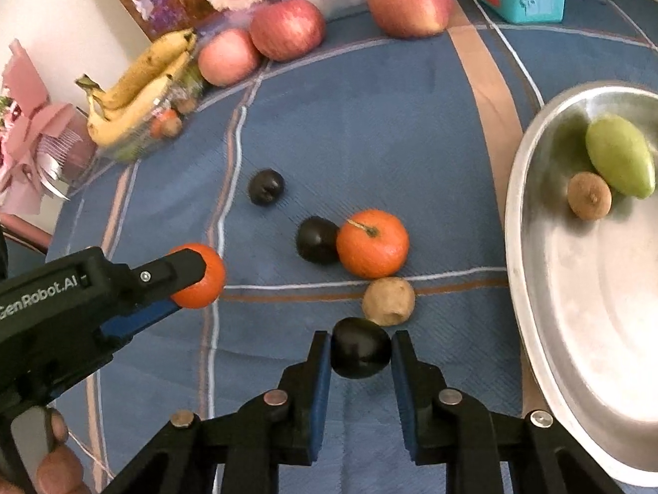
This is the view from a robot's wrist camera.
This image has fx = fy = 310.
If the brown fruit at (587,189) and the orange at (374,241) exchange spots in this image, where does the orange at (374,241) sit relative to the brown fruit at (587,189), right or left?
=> right
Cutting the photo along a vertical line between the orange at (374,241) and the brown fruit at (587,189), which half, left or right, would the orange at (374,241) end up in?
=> left
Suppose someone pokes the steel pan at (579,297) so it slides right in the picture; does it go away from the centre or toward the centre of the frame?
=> away from the centre
